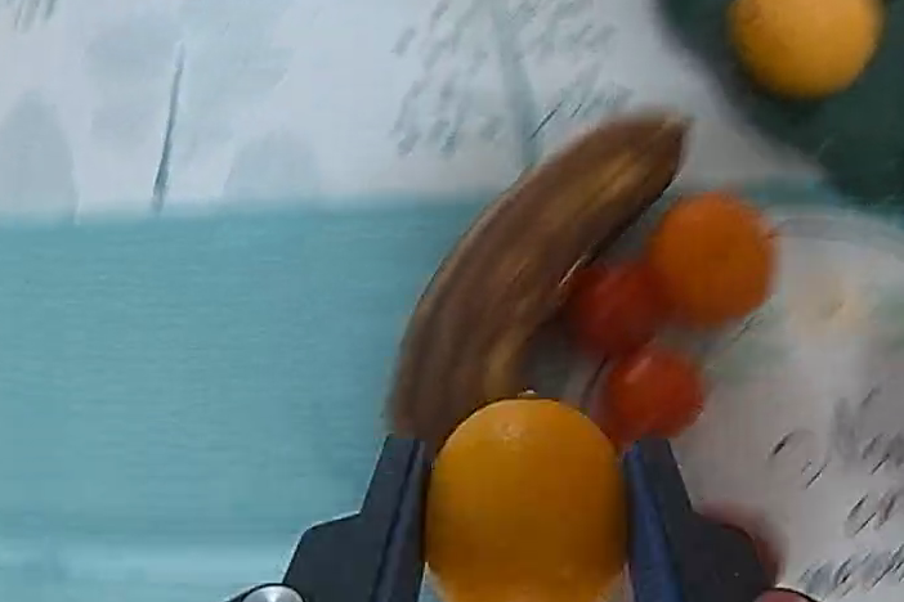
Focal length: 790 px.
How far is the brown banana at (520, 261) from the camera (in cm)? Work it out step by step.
Physical span ≈ 3.2 cm
Edge pixels: (470, 226), (564, 292)
Apparent span = √((564 - 470)² + (292 - 226)²) = 115 px
Depth = focal length · physical span / apparent span = 790 · 3.2 / 115 = 22.0 cm
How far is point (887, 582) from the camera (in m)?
0.219
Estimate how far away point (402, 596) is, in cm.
9.0
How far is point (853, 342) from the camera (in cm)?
25.1
